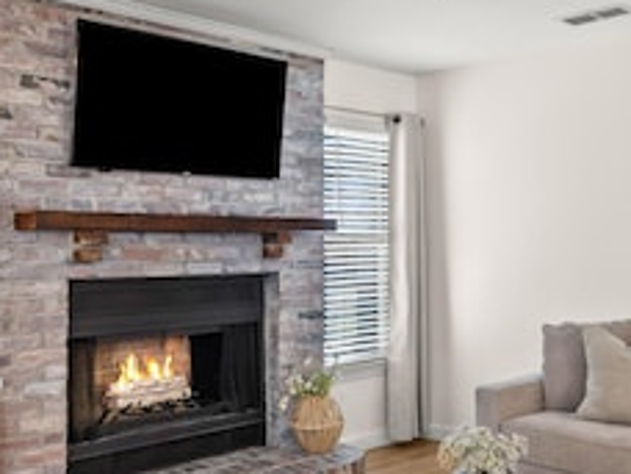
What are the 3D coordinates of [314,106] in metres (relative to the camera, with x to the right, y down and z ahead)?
(0.03, -0.79, 5.16)

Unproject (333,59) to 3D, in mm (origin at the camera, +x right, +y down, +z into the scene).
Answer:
(147, -1121, 5382)

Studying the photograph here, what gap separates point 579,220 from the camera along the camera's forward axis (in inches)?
190

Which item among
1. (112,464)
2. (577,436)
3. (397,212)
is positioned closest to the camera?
(577,436)

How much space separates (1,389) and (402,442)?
105 inches

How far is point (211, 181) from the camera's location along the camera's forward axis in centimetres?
473

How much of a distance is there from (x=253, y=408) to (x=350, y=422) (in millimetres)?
780

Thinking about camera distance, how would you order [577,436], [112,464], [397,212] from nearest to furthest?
[577,436] < [112,464] < [397,212]

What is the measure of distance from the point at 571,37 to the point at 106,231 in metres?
2.72

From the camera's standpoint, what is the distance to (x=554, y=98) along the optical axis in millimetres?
4949

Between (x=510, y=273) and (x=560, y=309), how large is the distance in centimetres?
43

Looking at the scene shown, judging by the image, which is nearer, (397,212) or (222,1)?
(222,1)

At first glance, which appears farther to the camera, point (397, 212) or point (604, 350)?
point (397, 212)

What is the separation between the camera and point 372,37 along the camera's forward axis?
4820mm

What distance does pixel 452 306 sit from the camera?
5.61 metres

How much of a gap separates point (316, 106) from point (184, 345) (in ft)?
5.25

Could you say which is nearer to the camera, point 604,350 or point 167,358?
point 604,350

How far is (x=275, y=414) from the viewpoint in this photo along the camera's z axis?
197 inches

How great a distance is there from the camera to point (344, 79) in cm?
548

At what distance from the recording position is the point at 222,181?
477 cm

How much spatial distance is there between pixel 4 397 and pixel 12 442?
0.20 metres

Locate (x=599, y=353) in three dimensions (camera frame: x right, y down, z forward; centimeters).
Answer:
(139, 57, 393)

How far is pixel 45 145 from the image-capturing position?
4.16m
